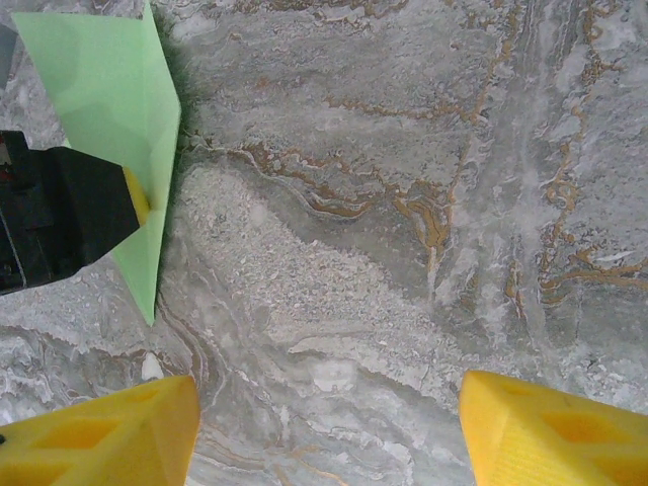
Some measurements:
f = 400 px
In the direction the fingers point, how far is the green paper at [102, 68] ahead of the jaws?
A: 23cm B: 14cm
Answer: A: 23cm
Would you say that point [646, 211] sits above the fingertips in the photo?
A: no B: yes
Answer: B: yes
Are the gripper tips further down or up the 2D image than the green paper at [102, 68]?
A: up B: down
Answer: B: down
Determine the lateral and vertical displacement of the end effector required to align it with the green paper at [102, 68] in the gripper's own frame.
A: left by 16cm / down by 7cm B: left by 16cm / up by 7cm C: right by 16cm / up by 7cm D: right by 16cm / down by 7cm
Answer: B: left by 16cm / up by 7cm
